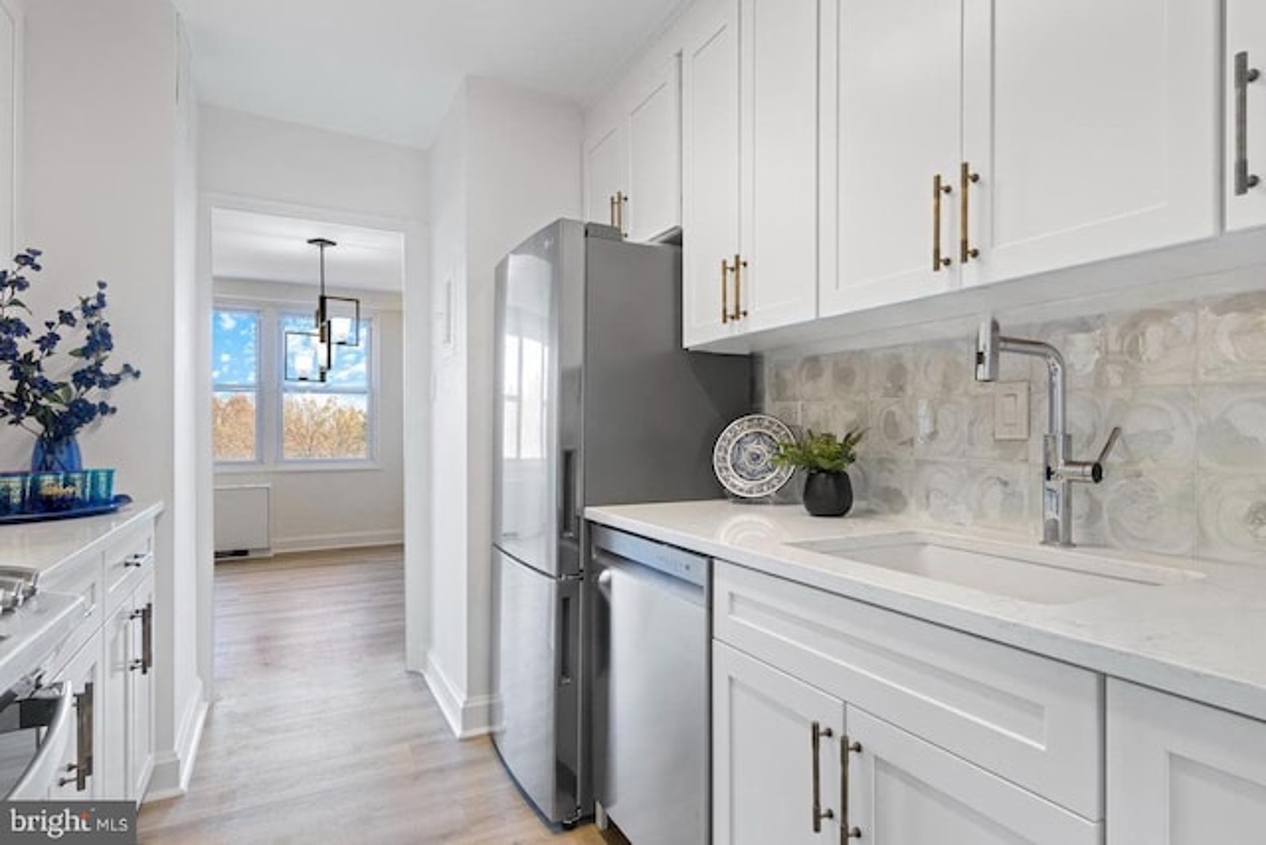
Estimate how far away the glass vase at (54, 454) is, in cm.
186.6
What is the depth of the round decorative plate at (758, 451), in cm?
214.1
